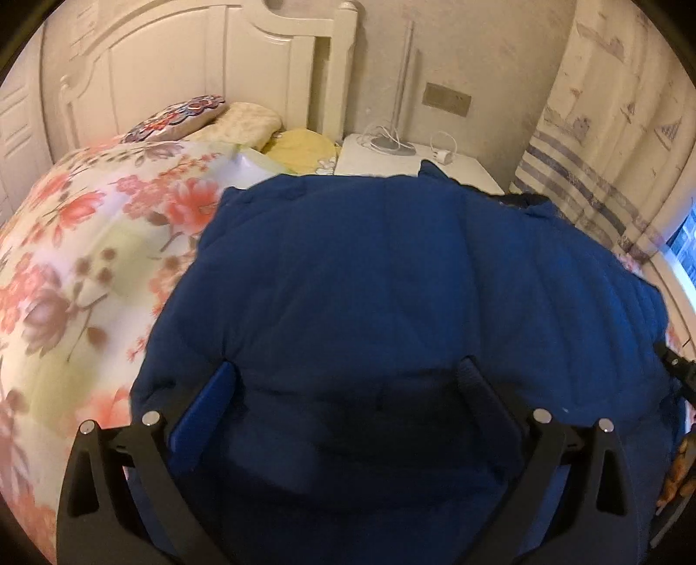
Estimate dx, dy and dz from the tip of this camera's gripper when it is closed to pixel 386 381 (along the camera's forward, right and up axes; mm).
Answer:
(-20, 17, -7)

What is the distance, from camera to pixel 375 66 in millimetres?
676

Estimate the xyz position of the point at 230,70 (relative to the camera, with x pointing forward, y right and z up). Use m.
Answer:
(0.642, -0.407, 0.753)

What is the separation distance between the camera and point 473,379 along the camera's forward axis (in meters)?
0.095

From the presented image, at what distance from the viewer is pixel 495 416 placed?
75 mm

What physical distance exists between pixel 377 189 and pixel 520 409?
0.505ft

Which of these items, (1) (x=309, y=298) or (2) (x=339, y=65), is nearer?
(1) (x=309, y=298)

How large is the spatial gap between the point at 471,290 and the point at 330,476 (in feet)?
0.387

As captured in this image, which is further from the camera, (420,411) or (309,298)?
(309,298)

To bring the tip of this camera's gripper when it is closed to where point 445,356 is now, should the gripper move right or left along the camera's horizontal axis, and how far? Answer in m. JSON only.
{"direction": "right", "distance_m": 0.046}

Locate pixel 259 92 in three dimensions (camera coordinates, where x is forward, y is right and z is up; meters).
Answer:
(0.721, -0.305, 0.674)

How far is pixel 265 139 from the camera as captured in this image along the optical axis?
68.2 cm

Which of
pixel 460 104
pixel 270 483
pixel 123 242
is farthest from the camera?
pixel 460 104

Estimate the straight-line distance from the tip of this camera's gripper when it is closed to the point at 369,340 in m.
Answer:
0.019

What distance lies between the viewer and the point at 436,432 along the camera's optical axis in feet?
0.329

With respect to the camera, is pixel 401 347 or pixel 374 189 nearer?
pixel 401 347

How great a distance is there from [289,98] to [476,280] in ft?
3.014

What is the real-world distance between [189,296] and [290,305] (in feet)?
0.182

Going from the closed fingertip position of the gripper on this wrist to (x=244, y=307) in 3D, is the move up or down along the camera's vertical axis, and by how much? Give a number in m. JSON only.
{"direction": "up", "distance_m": 0.024}

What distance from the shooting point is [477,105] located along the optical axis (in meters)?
0.733

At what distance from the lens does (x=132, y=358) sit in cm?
12.8

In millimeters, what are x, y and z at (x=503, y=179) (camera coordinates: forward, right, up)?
(937, 664, 452)

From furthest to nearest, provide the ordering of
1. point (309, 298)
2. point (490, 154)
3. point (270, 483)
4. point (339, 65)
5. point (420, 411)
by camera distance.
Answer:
point (490, 154), point (339, 65), point (309, 298), point (420, 411), point (270, 483)

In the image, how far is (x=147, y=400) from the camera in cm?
8.8

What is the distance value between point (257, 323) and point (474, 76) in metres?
1.047

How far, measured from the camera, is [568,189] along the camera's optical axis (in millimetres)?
568

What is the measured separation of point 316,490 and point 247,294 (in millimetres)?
97
